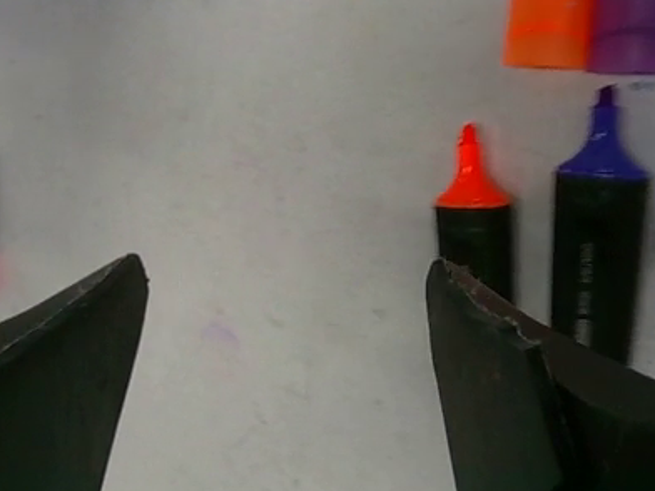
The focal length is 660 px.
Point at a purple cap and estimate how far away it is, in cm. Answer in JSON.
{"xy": [640, 37], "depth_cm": 18.2}
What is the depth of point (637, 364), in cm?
20.7
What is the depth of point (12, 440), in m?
0.085
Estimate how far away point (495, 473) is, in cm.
9.7
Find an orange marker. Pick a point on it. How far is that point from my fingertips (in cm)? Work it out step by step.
Where the fingertips would meet: pixel (285, 274), depth ≈ 14.9 cm
Orange marker: pixel (473, 209), depth ≈ 21.8 cm
Forward = object depth − fingertip depth = 21.8 − 14.9 = 6.9 cm
Right of the fingertips ≈ 6.0 cm
Down from the fingertips ≈ -1.4 cm
Total distance = √(forward² + right² + down²) = √(6.9² + 6.0² + (-1.4)²) = 9.3 cm
